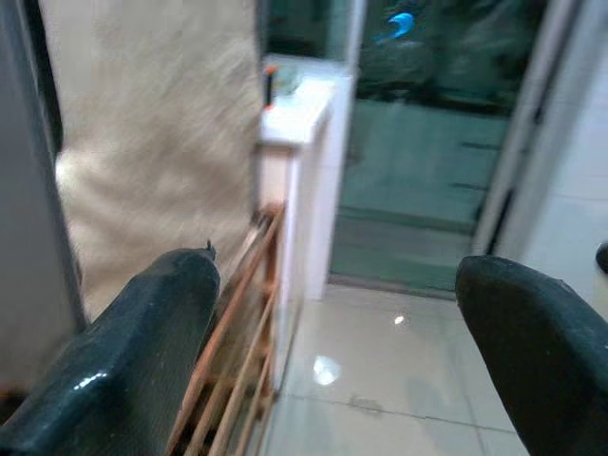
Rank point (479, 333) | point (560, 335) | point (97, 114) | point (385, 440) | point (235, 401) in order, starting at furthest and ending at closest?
point (385, 440)
point (235, 401)
point (97, 114)
point (479, 333)
point (560, 335)

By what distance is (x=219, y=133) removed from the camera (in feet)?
1.355

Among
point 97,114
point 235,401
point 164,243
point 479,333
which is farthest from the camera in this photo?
point 235,401

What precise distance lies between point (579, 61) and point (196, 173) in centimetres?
108.2

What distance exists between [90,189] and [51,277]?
0.071 m

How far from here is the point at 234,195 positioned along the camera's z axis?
0.493 metres

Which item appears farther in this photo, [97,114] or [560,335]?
[97,114]

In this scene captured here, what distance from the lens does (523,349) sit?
73 millimetres

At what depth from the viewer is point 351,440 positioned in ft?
3.061

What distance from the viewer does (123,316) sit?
64 mm

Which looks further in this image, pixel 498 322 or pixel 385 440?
pixel 385 440

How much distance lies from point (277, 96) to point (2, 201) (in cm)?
81.1

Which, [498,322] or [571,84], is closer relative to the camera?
[498,322]

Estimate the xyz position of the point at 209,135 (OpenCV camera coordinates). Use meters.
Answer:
(-0.098, -0.093, 0.386)

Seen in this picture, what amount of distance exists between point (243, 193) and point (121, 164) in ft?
0.892

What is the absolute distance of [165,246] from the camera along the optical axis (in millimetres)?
330

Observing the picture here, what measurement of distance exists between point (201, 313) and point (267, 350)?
0.844 meters

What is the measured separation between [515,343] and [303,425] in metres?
0.998

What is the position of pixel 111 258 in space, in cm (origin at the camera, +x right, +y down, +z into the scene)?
(-13.8, 2.1, 27.1)

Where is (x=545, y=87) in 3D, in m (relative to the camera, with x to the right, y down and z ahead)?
(0.670, -0.398, 1.088)

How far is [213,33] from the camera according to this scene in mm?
366

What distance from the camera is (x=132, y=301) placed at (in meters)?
0.069

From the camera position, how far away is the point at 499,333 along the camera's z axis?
8.1cm
